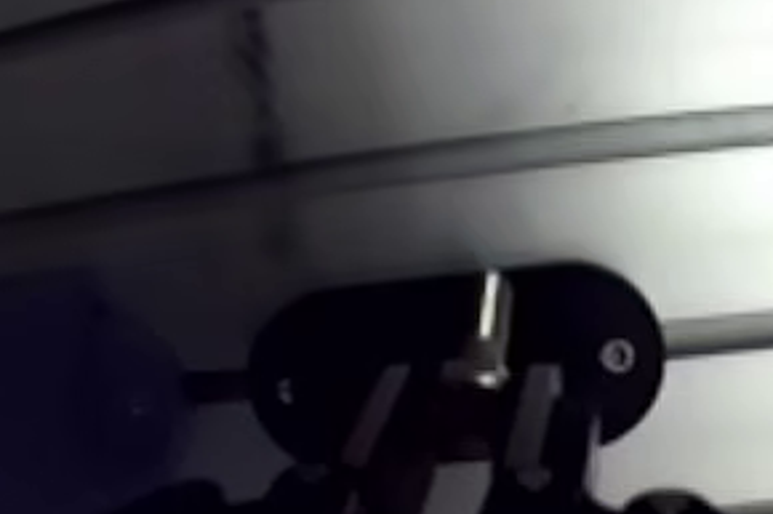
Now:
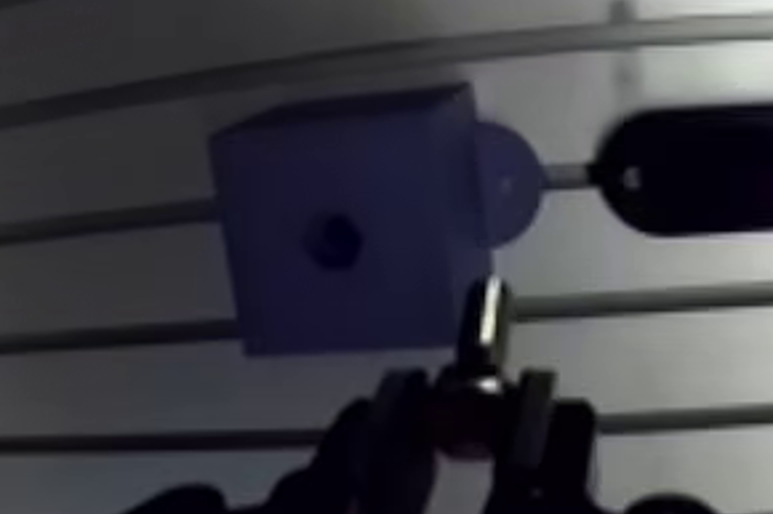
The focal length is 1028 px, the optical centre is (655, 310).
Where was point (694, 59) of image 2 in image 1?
[375, 213]
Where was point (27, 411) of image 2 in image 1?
out of view
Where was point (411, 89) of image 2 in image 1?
[30, 271]
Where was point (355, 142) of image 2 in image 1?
out of view
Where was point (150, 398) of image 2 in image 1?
out of view
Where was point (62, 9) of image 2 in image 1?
out of view
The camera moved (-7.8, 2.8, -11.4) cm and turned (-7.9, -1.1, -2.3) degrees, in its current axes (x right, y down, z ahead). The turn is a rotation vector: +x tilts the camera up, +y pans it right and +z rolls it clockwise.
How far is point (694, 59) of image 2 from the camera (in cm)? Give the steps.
Same point in image 1: (375, 213)
Lens distortion: too large to triangulate
Depth: about 35.3 cm
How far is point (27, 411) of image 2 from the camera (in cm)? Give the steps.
Same point in image 1: out of view, so can't triangulate
Depth: about 40.1 cm
